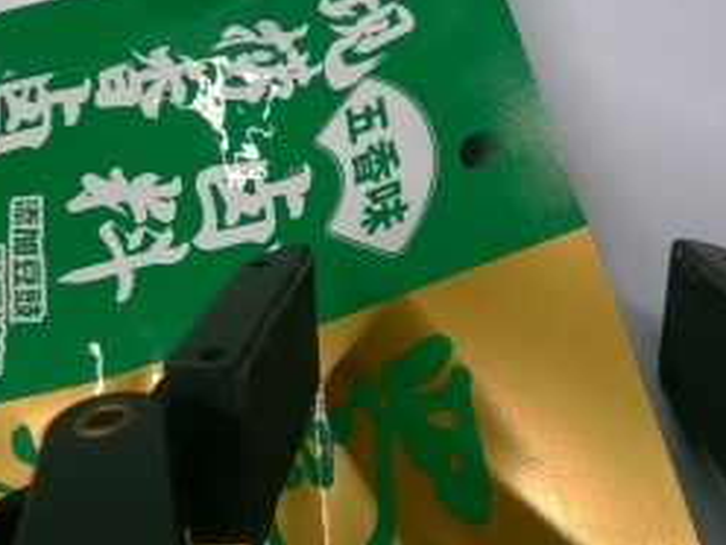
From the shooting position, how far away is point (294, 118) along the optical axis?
132mm

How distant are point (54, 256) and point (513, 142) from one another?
9.2 cm

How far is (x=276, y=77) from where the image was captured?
0.14 meters

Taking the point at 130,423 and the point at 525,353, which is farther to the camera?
the point at 525,353

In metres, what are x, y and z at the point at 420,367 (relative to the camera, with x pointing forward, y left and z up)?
(0.099, -0.009, -0.015)

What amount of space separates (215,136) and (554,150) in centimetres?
7.0

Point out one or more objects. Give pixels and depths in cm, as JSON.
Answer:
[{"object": "pouch", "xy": [229, 186], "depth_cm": 13.0}]

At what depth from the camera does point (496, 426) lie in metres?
0.09

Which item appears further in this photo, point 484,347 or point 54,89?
point 54,89

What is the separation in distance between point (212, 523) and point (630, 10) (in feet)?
0.45

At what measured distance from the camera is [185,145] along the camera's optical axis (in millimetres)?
136

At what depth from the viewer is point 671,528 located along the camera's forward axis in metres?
0.08

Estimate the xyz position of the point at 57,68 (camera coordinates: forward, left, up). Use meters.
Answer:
(0.152, 0.070, 0.047)

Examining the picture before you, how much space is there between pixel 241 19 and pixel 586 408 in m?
0.12

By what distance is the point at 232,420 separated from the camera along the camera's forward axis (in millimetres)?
68

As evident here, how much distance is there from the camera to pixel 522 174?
10.4 centimetres

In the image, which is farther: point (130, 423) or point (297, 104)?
point (297, 104)

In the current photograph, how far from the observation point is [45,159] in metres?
0.14
